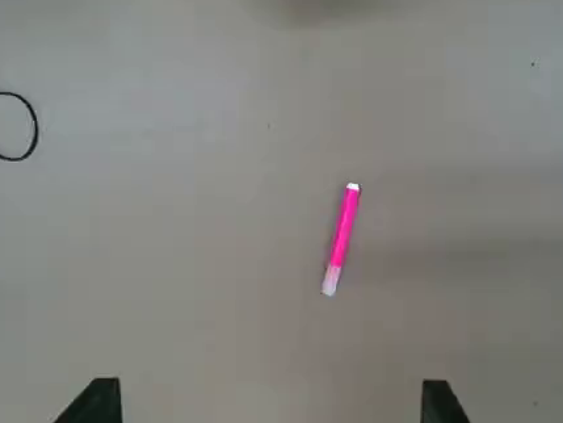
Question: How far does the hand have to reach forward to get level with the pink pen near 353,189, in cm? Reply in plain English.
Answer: The remaining forward travel before the fingers are even with the pink pen near 353,189 is 42.5 cm.

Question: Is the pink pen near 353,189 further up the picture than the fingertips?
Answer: Yes.

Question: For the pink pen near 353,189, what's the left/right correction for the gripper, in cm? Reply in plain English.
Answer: To be in line with the pink pen near 353,189, the fingertips should slide 5.9 cm right.

